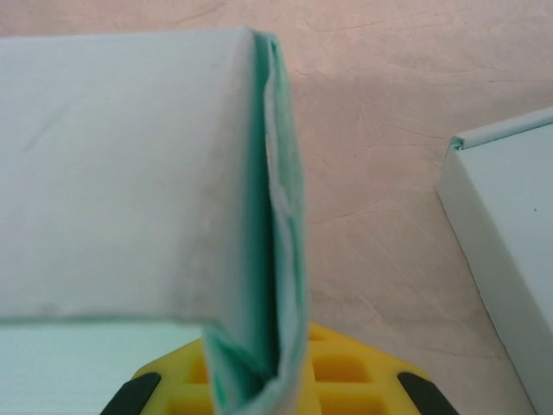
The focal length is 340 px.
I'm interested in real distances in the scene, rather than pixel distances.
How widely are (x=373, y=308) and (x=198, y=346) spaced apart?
108mm

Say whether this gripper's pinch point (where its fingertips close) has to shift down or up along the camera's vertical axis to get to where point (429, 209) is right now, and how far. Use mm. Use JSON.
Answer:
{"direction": "up", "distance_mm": 35}

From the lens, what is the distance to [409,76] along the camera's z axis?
205 millimetres

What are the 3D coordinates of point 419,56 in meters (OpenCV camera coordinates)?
(0.091, -0.094, 0.209)

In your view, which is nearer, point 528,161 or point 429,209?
point 528,161

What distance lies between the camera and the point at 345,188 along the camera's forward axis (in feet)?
0.614

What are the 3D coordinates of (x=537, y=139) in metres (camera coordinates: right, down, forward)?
(0.102, -0.027, 0.129)

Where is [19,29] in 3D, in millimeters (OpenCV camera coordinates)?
(-270, -190, 359)

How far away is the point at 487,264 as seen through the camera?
0.444ft

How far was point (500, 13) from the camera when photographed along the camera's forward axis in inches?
8.08

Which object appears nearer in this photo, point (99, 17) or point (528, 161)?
point (528, 161)

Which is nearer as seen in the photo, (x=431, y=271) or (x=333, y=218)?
(x=431, y=271)

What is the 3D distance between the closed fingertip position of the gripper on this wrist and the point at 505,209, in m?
0.095

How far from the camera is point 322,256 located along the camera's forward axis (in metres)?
0.176

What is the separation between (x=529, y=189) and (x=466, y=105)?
0.274 feet

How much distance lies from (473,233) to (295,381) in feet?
0.373

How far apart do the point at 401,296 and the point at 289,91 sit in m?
0.143

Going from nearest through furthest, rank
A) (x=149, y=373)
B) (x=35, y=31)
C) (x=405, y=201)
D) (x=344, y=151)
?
(x=149, y=373) → (x=405, y=201) → (x=344, y=151) → (x=35, y=31)

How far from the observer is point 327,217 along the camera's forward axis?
18.3 cm

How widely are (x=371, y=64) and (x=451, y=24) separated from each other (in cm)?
5.5

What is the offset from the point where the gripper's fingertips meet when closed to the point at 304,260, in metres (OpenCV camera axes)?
(0.015, -0.009, 0.081)

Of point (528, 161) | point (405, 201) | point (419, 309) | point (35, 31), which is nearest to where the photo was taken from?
point (528, 161)

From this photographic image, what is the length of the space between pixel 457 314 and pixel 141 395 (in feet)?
0.459

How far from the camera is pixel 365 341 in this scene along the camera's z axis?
155 millimetres

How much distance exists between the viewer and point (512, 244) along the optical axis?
11.7cm

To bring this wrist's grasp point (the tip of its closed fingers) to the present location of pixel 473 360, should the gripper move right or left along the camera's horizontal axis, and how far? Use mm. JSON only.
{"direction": "right", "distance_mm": 83}

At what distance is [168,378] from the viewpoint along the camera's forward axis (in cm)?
6.2
